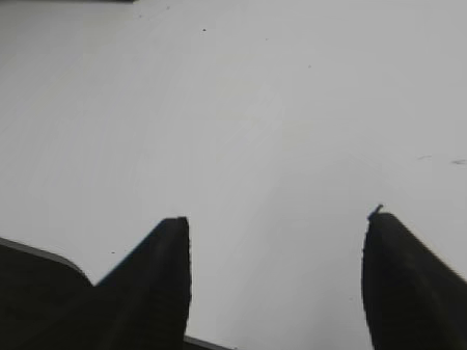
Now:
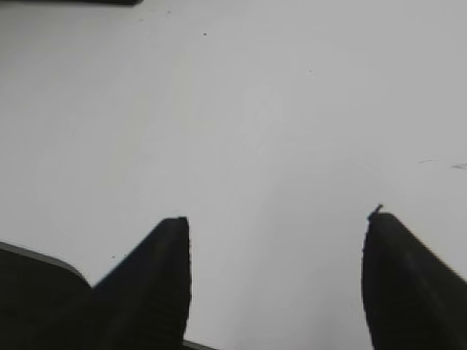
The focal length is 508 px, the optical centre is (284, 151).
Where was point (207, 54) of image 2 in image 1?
[206, 51]
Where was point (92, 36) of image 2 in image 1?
[91, 33]
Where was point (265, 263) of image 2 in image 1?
[264, 259]
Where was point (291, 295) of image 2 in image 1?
[289, 291]
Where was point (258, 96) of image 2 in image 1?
[257, 92]
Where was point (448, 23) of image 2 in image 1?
[447, 20]
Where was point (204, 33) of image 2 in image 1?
[203, 30]
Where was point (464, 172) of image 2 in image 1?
[462, 169]
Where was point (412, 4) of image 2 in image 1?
[411, 1]
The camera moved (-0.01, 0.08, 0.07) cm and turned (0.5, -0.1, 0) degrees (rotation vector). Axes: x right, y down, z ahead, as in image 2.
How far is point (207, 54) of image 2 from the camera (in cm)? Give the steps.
In image 1: (206, 51)
Lens distortion: small
Without the rotation = (206, 51) rotated by (-0.5, 0.1, 0) degrees = (207, 56)
Shift in y = 56 - 54 = 2 px, too small to triangulate
Depth by eye ~ 41.7 cm
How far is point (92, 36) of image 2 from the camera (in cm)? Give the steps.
In image 1: (91, 33)
Lens distortion: small
Without the rotation = (91, 33) rotated by (-0.5, 0.1, 0) degrees = (92, 38)
Shift in y = 38 - 36 = 2 px, too small to triangulate
Depth by eye ~ 41.9 cm
